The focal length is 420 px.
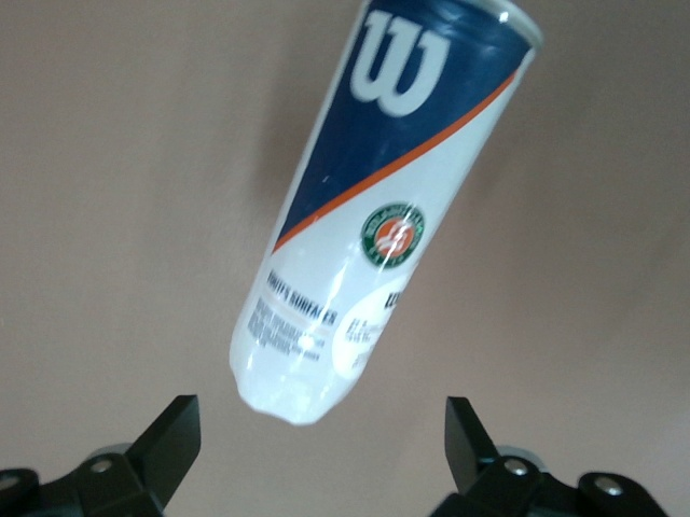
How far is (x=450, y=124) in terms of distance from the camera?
0.508ft

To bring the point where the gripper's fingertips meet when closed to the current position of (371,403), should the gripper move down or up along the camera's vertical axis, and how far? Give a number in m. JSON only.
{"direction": "down", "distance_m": 0.037}

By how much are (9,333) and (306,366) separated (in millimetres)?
219

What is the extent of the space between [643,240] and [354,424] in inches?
8.76

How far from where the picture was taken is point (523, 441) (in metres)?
0.306

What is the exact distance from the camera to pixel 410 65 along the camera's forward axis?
0.148 meters

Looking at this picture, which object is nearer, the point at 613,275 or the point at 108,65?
the point at 108,65

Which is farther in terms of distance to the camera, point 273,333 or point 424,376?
point 424,376

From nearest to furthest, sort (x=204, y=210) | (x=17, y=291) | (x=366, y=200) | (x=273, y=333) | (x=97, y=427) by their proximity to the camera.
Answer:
(x=366, y=200), (x=273, y=333), (x=204, y=210), (x=17, y=291), (x=97, y=427)

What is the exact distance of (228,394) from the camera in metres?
0.292

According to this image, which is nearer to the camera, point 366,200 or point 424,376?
point 366,200

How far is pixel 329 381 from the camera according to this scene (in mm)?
205

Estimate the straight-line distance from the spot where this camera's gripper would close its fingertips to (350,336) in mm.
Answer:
42

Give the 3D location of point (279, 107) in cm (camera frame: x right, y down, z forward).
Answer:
(-3.7, -8.3, 22.2)

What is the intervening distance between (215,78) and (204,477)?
286mm

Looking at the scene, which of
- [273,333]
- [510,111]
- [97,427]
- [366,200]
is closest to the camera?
[366,200]

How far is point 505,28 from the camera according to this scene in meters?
0.144

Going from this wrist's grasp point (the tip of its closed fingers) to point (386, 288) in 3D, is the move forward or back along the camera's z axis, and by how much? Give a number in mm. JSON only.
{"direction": "forward", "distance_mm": 21}

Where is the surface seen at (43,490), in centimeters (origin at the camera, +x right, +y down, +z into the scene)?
(-7.5, 5.6, 10.2)

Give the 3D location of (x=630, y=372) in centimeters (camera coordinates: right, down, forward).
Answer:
(19.2, 7.5, 28.3)

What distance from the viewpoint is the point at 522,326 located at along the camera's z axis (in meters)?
0.271

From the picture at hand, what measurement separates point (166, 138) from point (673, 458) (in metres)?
0.413

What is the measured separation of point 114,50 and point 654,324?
0.357m

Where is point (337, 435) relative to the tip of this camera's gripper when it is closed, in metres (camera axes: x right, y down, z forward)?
(0.003, 0.064, 0.141)

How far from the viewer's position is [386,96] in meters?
0.153

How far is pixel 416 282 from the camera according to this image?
0.851ft

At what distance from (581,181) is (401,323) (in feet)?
0.442
